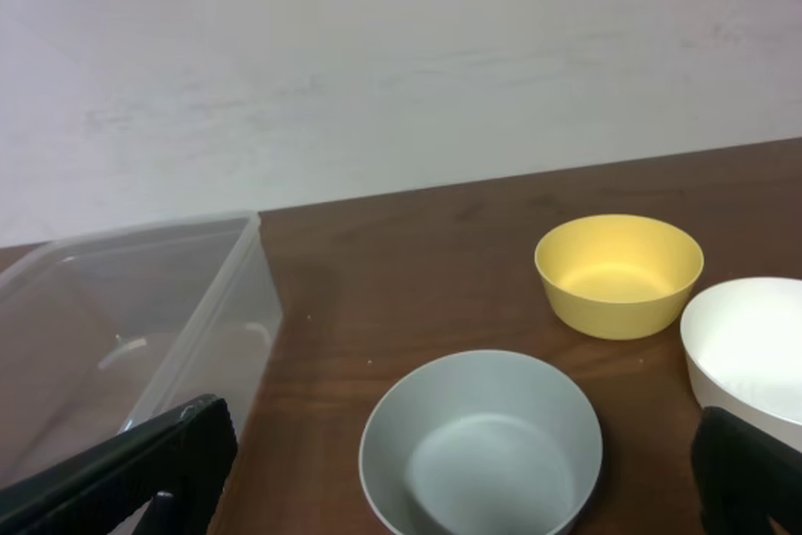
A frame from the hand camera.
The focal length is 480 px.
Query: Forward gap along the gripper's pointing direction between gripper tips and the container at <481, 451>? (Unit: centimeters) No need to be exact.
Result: 14
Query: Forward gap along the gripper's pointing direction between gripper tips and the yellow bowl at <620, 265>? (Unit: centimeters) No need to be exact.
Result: 29
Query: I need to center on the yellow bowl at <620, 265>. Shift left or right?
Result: right
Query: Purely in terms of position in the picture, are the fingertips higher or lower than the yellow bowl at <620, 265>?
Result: lower
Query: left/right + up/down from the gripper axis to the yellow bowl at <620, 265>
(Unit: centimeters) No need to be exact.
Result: 13 to the right, 10 down
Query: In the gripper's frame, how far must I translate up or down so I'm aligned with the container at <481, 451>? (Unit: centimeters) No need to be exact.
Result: 14 down
